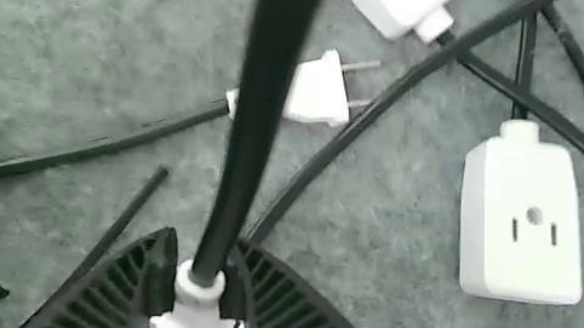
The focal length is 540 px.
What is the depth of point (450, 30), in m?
0.19
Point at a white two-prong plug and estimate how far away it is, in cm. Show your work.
Pixel: (316, 99)
Edge pixels: (322, 122), (339, 57)
Size in the image = √((339 − 322)² + (122 − 57)²) = 67 px
Actual size ≈ 2.2 cm
Depth = focal length × actual size ÷ size in the image = 540 × 2.2 ÷ 67 = 17.7 cm
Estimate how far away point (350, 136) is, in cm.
18.7
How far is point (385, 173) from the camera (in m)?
0.19
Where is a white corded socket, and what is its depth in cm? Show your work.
Pixel: (519, 248)
Edge pixels: (520, 120), (520, 300)
Size in the image = 300 − 120 = 180 px
Actual size ≈ 5.8 cm
Depth = focal length × actual size ÷ size in the image = 540 × 5.8 ÷ 180 = 17.4 cm
